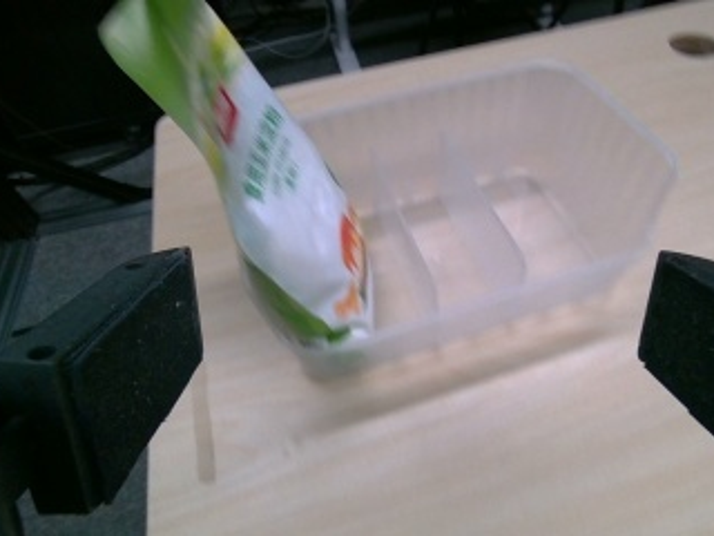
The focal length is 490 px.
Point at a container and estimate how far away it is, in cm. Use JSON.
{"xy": [505, 177], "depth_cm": 38.7}
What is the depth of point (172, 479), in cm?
26.4
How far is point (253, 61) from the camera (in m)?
1.723
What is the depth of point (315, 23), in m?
1.855
